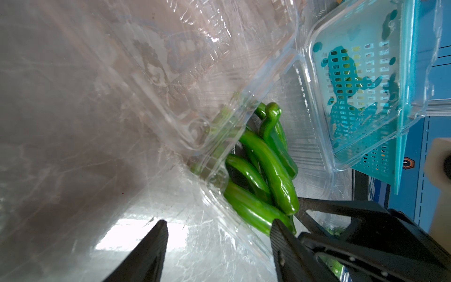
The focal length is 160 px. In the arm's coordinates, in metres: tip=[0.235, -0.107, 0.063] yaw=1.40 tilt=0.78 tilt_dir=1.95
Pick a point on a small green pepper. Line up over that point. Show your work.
Small green pepper: at (257, 213)
Where the gripper would land: (182, 198)
Gap right in the picture ~ 0.040 m
Gap up in the picture ~ -0.007 m
Picture right, in the arm's axes = (cos(yaw), sin(yaw)) = (cos(1.40), sin(1.40)) = (0.170, 0.985)
Picture up, in the arm's axes = (-sin(yaw), cos(yaw)) = (-0.985, 0.170)
Move = gap right * picture right + gap up * picture up = 0.040 * (0.170, 0.985) + (-0.007) * (-0.985, 0.170) = (0.014, 0.038) m
Goal = tip + move = (0.235, -0.107) + (0.014, 0.038) = (0.249, -0.069) m
Distance to move = sqrt(0.014**2 + 0.038**2) = 0.040 m
Lined up to begin with (within 0.02 m)? 0.040 >= 0.02, so no
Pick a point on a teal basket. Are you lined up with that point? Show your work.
Teal basket: at (370, 83)
Where the gripper would land: (182, 198)
Gap right in the picture ~ 0.252 m
Gap up in the picture ~ 0.109 m
Picture right, in the arm's axes = (cos(yaw), sin(yaw)) = (cos(1.40), sin(1.40)) = (0.170, 0.985)
Picture up, in the arm's axes = (-sin(yaw), cos(yaw)) = (-0.985, 0.170)
Move = gap right * picture right + gap up * picture up = 0.252 * (0.170, 0.985) + 0.109 * (-0.985, 0.170) = (-0.065, 0.267) m
Goal = tip + move = (0.235, -0.107) + (-0.065, 0.267) = (0.170, 0.160) m
Distance to move = sqrt((-0.065)**2 + 0.267**2) = 0.275 m
Lined up (within 0.02 m)? 0.275 >= 0.02, so no
